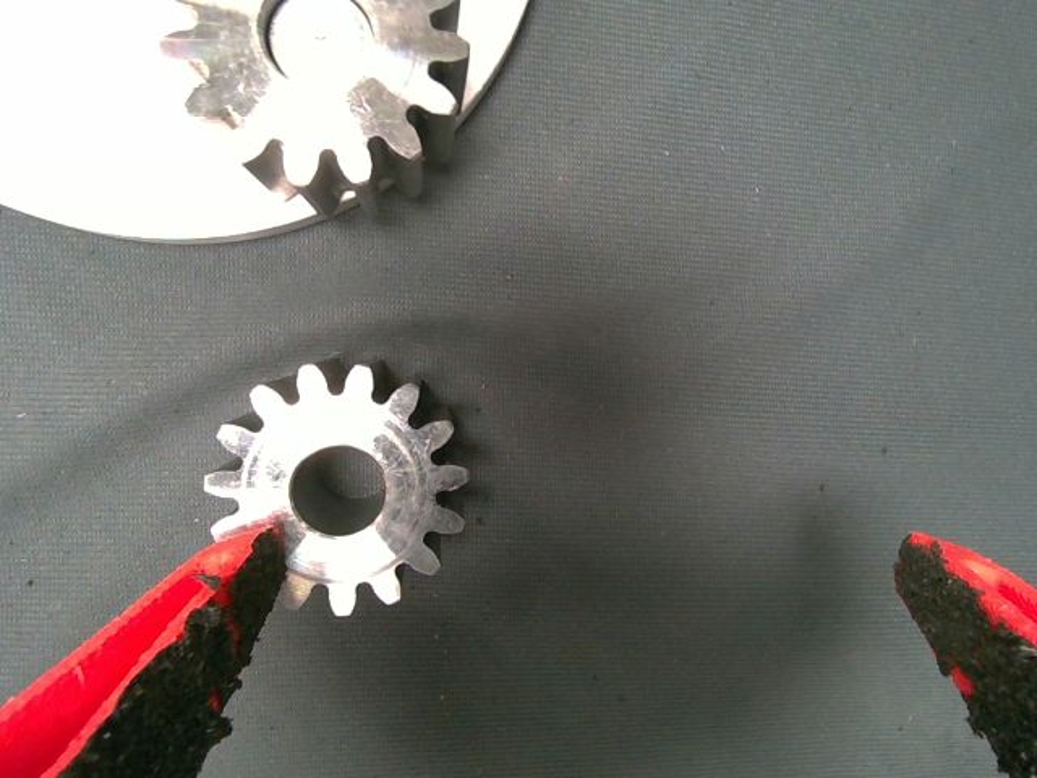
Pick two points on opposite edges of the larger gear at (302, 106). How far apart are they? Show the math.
Actual span ≈ 3.9 cm
Edge pixels: (187, 106), (457, 106)
Span in pixels = 457 - 187 = 270 px
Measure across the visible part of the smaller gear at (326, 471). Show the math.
Actual span ≈ 4.4 cm
Edge pixels: (251, 401), (433, 571)
Span in pixels = sqrt((433 - 251)^2 + (571 - 401)^2) = 249 px
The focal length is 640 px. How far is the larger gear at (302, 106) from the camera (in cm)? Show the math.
Distance from the camera = focal length * actual span / span in pixels = 640 * 3.9 / 270 = 9.2 cm
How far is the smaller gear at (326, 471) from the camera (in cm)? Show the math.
Distance from the camera = focal length * actual span / span in pixels = 640 * 4.4 / 249 = 11.3 cm
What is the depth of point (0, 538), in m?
0.114
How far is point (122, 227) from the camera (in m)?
0.107
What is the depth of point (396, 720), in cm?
13.0
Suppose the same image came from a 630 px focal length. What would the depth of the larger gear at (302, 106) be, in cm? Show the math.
Distance from the camera = focal length * actual span / span in pixels = 630 * 3.9 / 270 = 9.1 cm
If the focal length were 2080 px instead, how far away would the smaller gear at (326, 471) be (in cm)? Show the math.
Distance from the camera = focal length * actual span / span in pixels = 2080 * 4.4 / 249 = 36.8 cm
